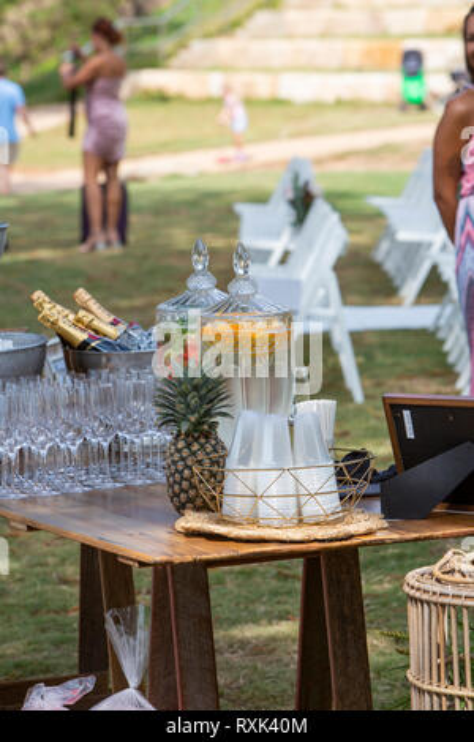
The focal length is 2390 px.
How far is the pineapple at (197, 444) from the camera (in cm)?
463.5
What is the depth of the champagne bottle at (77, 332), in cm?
577.1
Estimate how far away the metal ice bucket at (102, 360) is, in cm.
572.8
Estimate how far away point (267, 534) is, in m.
4.399
